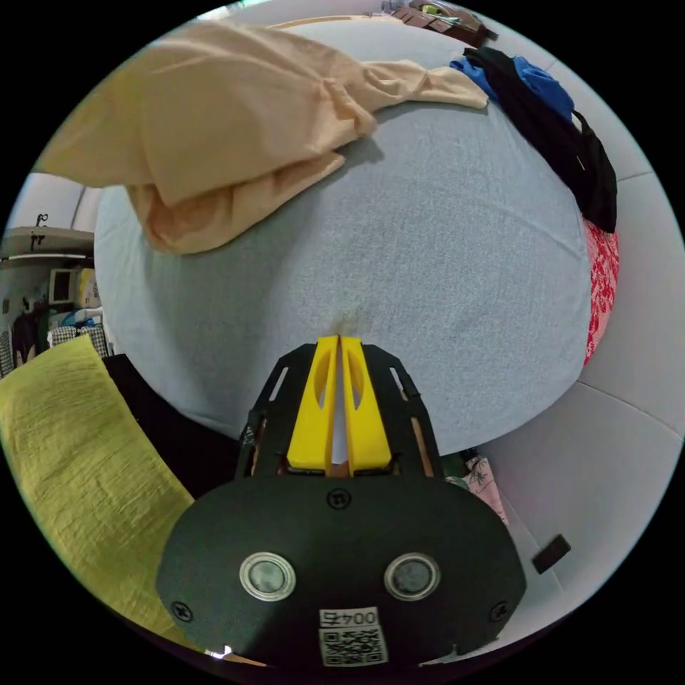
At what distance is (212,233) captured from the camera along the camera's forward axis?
205 millimetres

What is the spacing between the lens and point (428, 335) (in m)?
0.225

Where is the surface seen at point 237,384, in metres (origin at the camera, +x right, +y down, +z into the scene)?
(-0.146, 0.053, 0.253)

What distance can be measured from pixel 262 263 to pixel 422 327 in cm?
21.1

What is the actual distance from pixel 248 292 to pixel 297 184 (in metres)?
0.150

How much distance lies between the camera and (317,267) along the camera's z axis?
220mm

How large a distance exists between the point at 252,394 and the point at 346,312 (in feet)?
0.553

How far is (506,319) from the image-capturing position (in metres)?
0.214

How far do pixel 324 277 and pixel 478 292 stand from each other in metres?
0.194

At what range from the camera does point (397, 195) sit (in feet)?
0.647

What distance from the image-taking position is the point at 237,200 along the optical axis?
0.192m

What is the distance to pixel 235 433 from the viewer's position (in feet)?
0.888

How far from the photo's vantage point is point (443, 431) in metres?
0.246

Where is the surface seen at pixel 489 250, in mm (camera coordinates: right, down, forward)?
(195, -127, 200)

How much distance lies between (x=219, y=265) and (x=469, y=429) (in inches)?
16.75

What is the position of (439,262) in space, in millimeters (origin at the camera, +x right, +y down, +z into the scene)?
(117, -102, 209)

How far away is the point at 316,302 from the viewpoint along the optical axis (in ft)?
0.747

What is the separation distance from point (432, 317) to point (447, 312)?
0.022 m

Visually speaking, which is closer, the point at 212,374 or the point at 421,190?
the point at 421,190
